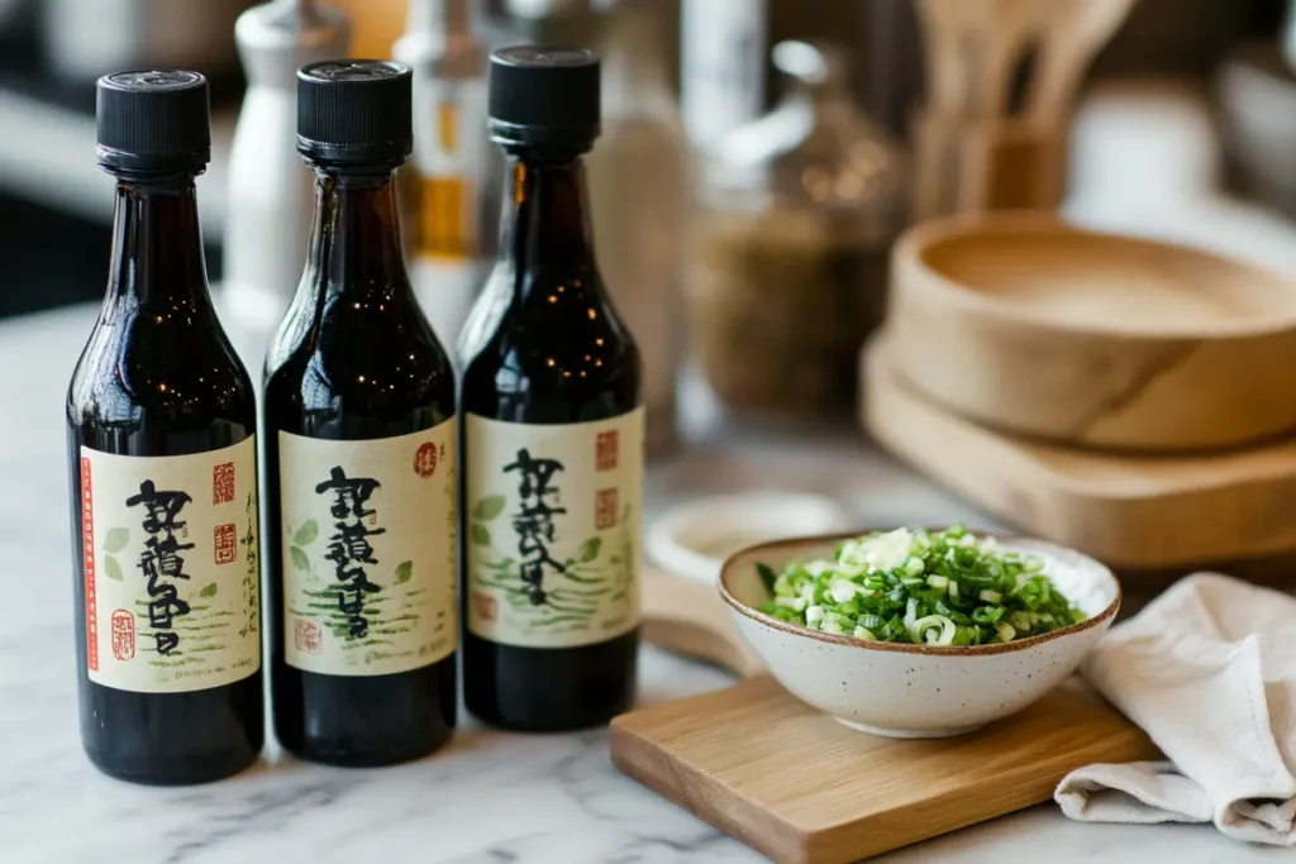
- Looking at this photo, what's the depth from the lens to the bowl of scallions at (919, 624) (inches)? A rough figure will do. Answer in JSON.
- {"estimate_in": 34}
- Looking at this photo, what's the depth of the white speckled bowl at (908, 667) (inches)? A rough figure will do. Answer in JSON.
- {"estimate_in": 33}
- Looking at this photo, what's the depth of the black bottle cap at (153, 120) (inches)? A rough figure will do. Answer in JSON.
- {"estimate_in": 32}
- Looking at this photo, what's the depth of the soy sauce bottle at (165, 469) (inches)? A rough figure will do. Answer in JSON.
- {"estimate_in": 32}
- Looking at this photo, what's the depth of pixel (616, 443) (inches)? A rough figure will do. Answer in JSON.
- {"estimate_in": 35}
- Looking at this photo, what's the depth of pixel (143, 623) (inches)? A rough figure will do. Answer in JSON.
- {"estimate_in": 33}
